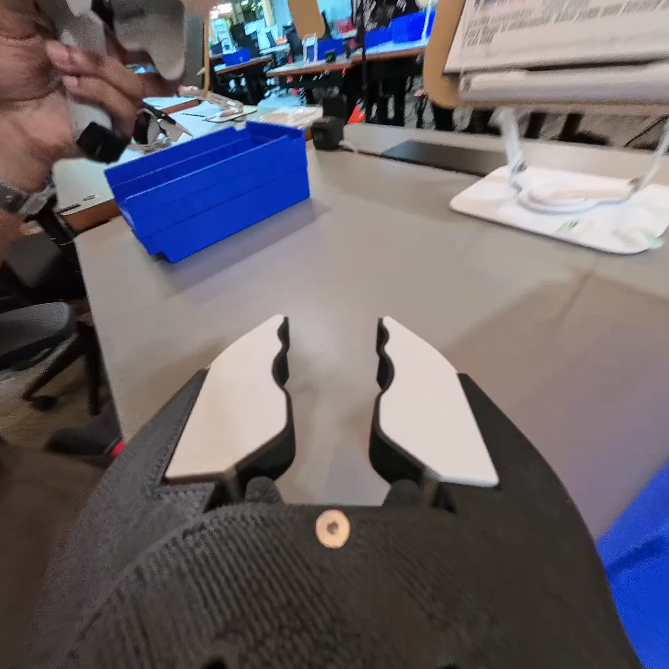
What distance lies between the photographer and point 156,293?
1.252ft

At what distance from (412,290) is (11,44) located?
349mm

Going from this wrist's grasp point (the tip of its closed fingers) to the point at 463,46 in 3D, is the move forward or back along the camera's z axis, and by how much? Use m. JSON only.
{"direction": "forward", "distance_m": 0.144}

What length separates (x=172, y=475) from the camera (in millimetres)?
62

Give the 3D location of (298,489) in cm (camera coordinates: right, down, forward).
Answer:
(-2.5, 10.5, 19.1)

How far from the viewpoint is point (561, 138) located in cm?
155.1

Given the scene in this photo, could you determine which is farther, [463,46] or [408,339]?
[463,46]

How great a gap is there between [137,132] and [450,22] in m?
0.941

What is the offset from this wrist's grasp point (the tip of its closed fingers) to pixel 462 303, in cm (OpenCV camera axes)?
(12.9, -2.4, 13.5)

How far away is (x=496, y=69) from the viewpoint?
27.6cm

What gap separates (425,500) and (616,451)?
193 mm

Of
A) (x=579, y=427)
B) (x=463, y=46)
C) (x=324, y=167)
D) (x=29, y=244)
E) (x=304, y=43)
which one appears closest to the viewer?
(x=579, y=427)

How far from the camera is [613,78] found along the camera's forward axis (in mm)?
217

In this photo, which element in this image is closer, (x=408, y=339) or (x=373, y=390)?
(x=408, y=339)

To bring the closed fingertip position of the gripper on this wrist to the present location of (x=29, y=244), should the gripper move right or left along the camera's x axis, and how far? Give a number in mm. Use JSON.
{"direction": "left", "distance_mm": 1082}

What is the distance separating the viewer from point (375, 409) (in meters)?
0.080

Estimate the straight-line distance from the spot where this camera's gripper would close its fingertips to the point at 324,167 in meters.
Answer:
0.582

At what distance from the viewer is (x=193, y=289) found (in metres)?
0.373

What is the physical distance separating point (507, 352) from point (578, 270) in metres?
0.139

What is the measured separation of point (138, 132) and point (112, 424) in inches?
37.33

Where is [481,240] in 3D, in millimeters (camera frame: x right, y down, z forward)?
(180, -115, 345)

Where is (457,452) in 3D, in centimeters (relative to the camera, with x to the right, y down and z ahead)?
(3.0, 2.9, 6.9)

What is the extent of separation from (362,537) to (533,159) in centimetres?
62.6

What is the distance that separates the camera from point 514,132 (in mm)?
352

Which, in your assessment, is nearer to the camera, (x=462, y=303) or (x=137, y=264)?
(x=462, y=303)

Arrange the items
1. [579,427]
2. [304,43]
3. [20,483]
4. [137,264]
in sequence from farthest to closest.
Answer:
[304,43] > [137,264] > [20,483] > [579,427]

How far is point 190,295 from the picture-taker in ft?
1.197
